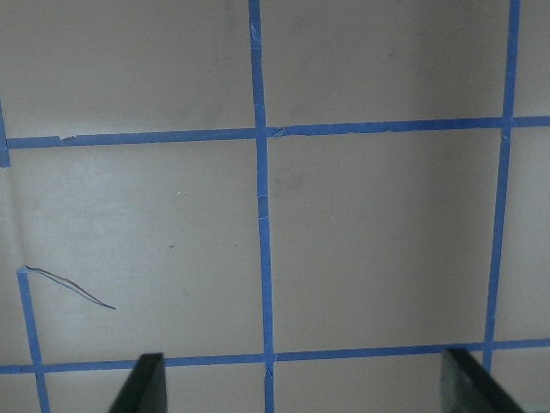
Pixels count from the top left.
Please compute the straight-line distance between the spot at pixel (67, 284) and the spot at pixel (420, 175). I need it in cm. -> ~37.2 centimetres
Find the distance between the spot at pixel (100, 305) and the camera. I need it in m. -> ~0.470 metres
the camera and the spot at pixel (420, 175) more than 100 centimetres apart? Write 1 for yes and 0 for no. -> 0
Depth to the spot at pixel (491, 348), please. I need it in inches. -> ~19.8 inches
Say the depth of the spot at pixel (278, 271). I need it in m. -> ~0.470 metres
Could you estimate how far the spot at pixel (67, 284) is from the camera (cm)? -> ~46.2 centimetres
